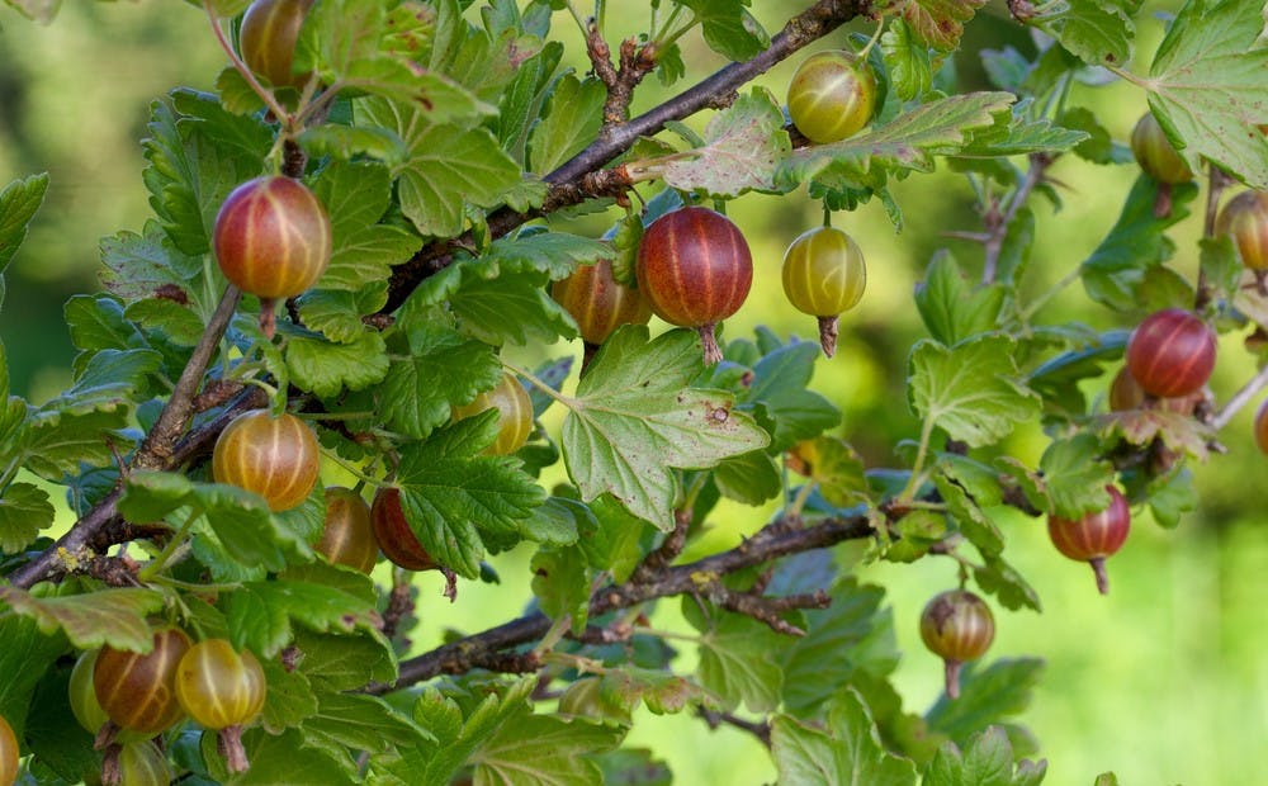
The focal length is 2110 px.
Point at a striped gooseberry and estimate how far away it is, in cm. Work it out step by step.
Position in the image: (271, 240)
Edges: (270, 336), (273, 175)
Size in the image = sqrt((273 - 270)^2 + (336 - 175)^2) = 161 px
Actual size: about 2.5 cm
Distance = focal length * actual size / size in the image = 2110 * 2.5 / 161 = 32.8 cm
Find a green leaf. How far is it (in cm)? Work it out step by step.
Position in the image: (898, 142)
Edges: (779, 185), (1015, 99)
Size in the image = sqrt((1015 - 779)^2 + (185 - 99)^2) = 251 px
Actual size: about 4.3 cm
Distance = focal length * actual size / size in the image = 2110 * 4.3 / 251 = 36.1 cm
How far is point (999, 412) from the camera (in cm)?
48.0
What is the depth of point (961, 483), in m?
0.47
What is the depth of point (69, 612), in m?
0.32
